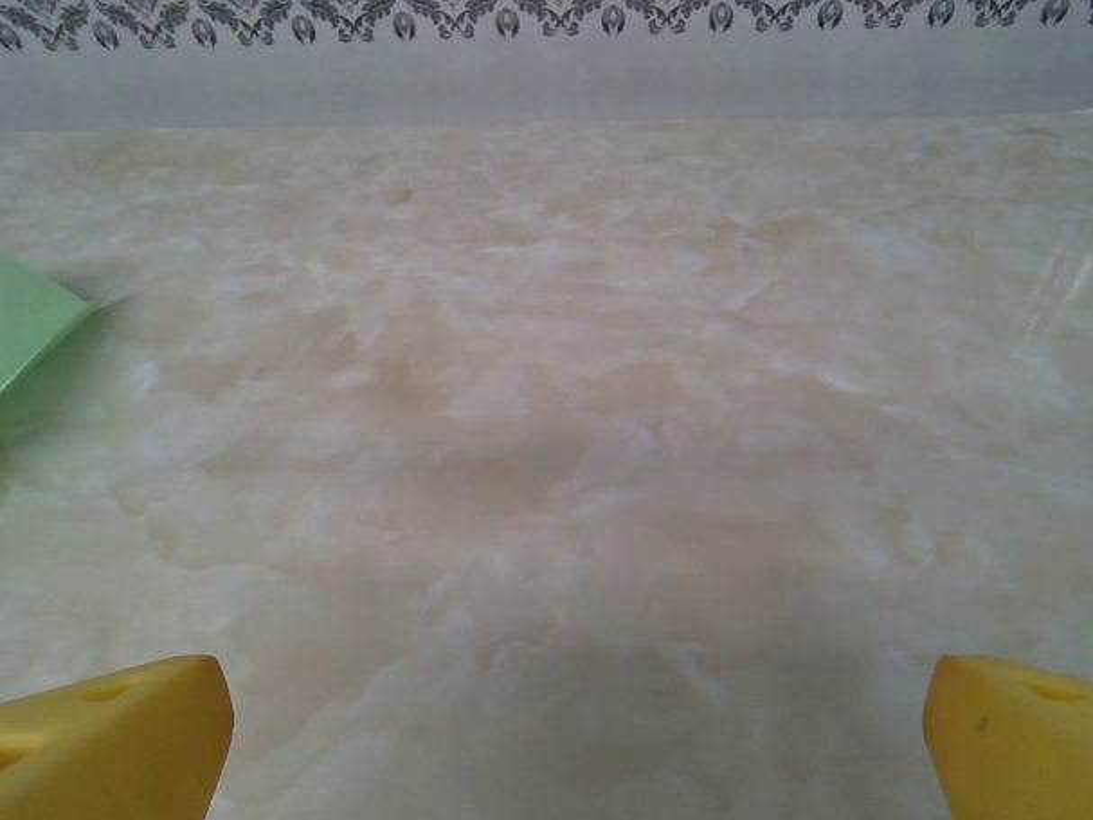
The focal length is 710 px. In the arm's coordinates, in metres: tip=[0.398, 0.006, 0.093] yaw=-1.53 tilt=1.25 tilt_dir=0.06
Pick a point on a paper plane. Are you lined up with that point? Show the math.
Paper plane: at (33, 328)
Spot straight below the gripper: below the picture
Gap right in the picture ≈ -0.204 m
Gap up in the picture ≈ 0.168 m
Picture right, in the arm's axes = (cos(yaw), sin(yaw)) = (cos(-1.53), sin(-1.53)) = (0.041, -0.999)
Picture up, in the arm's axes = (-sin(yaw), cos(yaw)) = (0.999, 0.041)
Move = gap right × picture right + gap up × picture up = -0.204 × (0.041, -0.999) + 0.168 × (0.999, 0.041) = (0.159, 0.211) m
Target = tip + move = (0.398, 0.006) + (0.159, 0.211) = (0.557, 0.217) m
Length of the move = √(0.159² + 0.211²) = 0.264 m
Lined up (within 0.02 m)? 0.264 ≥ 0.02, so no
